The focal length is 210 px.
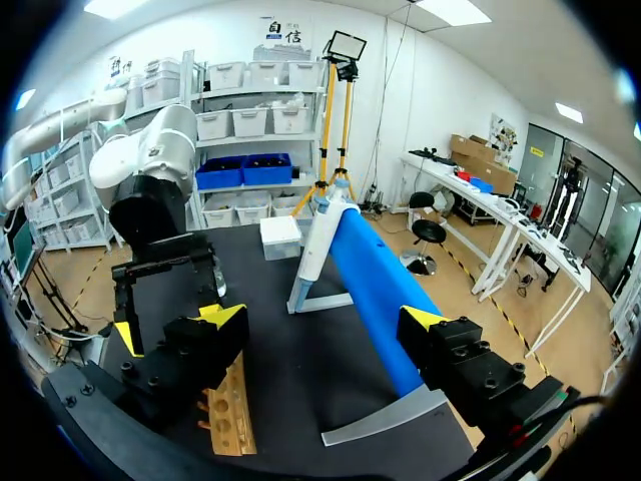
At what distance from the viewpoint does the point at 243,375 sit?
0.289 meters

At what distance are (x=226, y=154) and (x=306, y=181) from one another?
3.254 feet

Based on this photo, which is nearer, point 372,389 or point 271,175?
point 372,389

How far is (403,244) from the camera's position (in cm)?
209.1

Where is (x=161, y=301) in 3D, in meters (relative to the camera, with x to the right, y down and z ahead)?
(-0.409, 0.168, 0.393)

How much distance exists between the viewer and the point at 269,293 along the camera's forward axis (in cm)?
47.1

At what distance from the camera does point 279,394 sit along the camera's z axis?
0.273 meters

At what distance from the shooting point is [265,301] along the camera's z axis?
1.476ft

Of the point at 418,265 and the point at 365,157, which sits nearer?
the point at 418,265

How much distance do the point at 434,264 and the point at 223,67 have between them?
250.3cm

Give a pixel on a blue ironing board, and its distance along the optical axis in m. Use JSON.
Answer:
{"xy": [366, 269], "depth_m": 0.201}

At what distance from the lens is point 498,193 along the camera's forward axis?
2.220 m

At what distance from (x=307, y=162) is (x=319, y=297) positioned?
2.058 meters

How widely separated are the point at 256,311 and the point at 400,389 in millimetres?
367

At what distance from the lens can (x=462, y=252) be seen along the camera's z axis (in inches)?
79.78

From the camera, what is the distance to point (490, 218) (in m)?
2.672

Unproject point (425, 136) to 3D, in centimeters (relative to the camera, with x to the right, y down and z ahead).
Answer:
(139.0, -134.7, 248.1)
